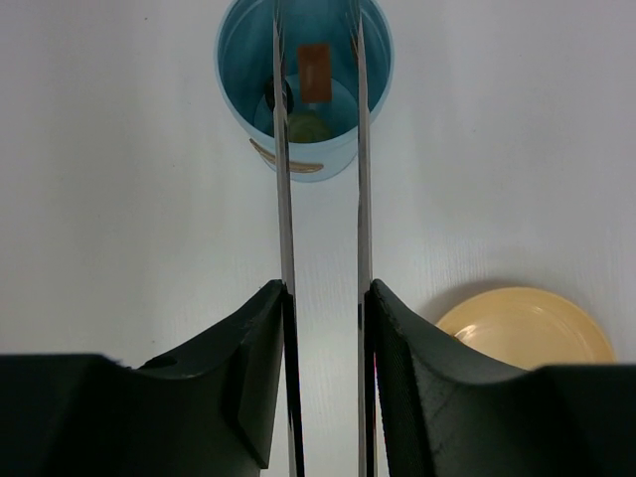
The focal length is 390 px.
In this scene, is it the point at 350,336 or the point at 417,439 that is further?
the point at 350,336

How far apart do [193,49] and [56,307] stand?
0.283 meters

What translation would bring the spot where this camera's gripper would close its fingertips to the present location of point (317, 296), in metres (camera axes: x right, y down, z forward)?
(-0.006, 0.037, 0.228)

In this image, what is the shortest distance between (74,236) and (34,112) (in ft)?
0.408

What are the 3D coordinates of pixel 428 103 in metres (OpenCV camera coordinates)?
(0.103, -0.132, 0.378)

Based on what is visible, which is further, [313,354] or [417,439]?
[313,354]

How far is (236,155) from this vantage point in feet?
1.227

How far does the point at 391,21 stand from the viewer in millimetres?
376

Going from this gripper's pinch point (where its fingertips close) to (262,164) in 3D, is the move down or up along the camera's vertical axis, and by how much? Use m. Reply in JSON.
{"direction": "up", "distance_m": 0.091}

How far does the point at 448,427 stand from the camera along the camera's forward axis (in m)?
0.055

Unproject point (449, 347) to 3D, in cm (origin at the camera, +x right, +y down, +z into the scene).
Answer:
(2.7, 2.3, 8.4)

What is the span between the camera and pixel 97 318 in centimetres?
37.2

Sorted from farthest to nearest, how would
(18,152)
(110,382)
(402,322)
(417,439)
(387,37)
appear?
(18,152), (387,37), (402,322), (417,439), (110,382)

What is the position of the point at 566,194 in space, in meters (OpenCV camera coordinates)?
(0.242, -0.044, 0.381)

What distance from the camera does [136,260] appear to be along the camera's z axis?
37.3 centimetres

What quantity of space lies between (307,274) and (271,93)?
0.565 ft

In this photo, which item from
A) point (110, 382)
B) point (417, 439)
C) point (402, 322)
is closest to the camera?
point (110, 382)

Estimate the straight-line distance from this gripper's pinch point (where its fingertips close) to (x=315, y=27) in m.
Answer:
0.136

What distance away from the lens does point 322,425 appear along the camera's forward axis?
37.8cm

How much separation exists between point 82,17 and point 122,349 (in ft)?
1.057

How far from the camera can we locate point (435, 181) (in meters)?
0.378

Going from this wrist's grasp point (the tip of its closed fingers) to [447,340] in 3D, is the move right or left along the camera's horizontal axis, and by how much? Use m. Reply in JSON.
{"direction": "right", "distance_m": 0.028}

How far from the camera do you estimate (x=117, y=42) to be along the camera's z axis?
37.0cm

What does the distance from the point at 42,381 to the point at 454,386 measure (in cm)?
4.3

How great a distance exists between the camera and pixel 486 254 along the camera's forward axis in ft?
1.246

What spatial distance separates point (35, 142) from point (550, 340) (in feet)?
1.755
